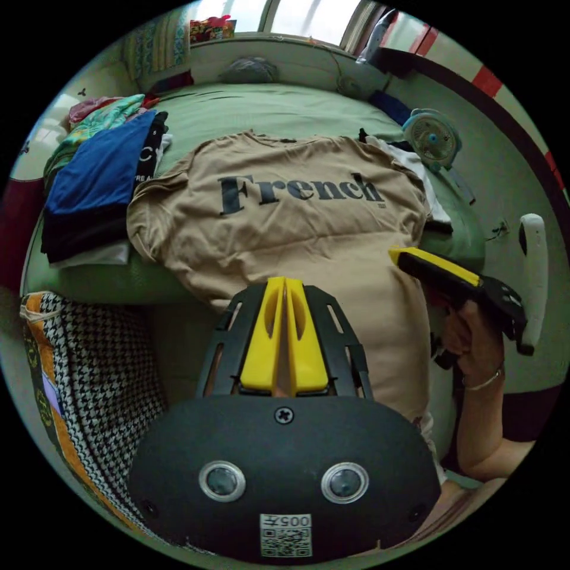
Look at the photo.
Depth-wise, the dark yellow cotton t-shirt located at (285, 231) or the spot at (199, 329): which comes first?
The dark yellow cotton t-shirt located at (285, 231) is nearer.
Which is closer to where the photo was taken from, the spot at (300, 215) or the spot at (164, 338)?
I'd say the spot at (300, 215).
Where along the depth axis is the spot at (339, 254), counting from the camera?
It's about 30.3 cm away.
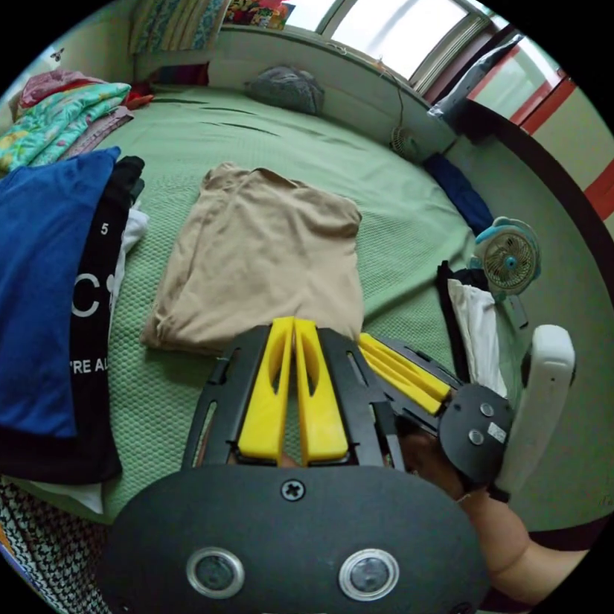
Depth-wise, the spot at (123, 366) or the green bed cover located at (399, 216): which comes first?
The spot at (123, 366) is nearer.
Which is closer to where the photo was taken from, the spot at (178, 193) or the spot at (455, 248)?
I'd say the spot at (178, 193).
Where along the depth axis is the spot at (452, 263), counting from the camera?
It's about 55.6 cm away.
